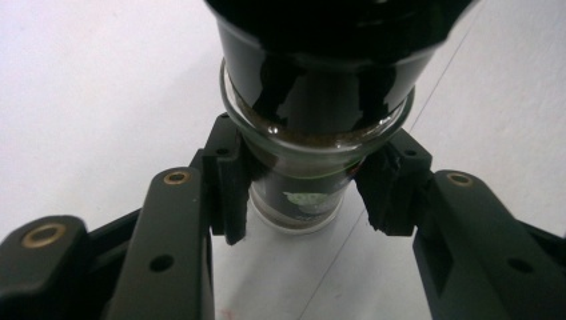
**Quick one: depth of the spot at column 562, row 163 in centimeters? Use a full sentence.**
The distance from the camera to the spot at column 562, row 163 is 14.6 centimetres.

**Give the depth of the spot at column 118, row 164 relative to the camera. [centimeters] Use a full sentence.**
Relative to the camera, the spot at column 118, row 164 sits at a depth of 14.3 centimetres.

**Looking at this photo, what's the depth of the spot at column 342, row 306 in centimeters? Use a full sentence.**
The range from the camera to the spot at column 342, row 306 is 11.7 centimetres.

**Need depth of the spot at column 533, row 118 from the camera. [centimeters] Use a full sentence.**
The depth of the spot at column 533, row 118 is 15.8 centimetres.

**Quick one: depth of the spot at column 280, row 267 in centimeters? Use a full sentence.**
In camera coordinates, the spot at column 280, row 267 has a depth of 12.3 centimetres.

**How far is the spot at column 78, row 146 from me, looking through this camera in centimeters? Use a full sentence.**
The distance from the camera to the spot at column 78, row 146 is 14.7 centimetres.

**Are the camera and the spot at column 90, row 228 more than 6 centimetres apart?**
yes

